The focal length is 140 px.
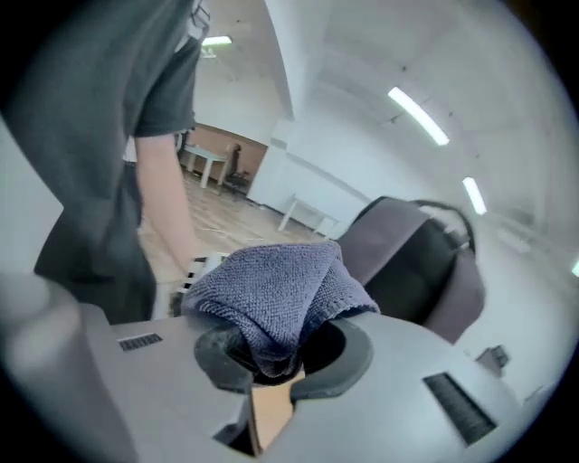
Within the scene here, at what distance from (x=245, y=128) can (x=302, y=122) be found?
4.443ft

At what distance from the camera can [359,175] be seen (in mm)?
2944

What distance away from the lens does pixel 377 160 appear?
271.6cm

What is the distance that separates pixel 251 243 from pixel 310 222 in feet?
6.78

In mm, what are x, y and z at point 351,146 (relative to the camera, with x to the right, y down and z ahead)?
(1482, -1912, 2695)

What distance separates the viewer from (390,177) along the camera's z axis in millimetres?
2817

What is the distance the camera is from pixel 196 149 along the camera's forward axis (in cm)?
263.3

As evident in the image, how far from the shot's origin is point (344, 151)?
2.77 metres

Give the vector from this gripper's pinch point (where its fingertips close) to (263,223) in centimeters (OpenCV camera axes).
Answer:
(-45.4, -17.9, 259.6)

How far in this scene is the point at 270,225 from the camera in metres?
2.77

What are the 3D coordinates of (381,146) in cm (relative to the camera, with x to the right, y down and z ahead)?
(222.3, -196.1, 255.9)

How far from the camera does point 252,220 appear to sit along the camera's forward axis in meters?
2.63

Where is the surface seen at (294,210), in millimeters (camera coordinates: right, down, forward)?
(198, -520, 3546)

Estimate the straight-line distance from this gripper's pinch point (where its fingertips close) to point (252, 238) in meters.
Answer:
2.05

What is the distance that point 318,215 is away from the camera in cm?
350.6

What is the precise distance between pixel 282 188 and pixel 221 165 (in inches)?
69.69

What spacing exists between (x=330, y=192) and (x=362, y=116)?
6.455 ft

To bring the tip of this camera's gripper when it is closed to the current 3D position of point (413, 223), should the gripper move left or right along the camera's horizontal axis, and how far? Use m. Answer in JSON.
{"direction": "right", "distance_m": 0.178}

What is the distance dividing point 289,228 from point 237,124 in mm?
2861

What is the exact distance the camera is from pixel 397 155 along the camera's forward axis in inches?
101.03

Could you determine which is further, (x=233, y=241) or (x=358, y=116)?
(x=358, y=116)

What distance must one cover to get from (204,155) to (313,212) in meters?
2.95

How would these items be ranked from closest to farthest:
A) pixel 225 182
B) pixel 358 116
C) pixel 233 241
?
pixel 233 241 → pixel 358 116 → pixel 225 182

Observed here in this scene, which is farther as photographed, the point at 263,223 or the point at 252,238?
the point at 263,223

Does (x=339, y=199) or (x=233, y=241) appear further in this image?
(x=339, y=199)

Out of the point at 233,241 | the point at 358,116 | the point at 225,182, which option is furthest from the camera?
the point at 225,182
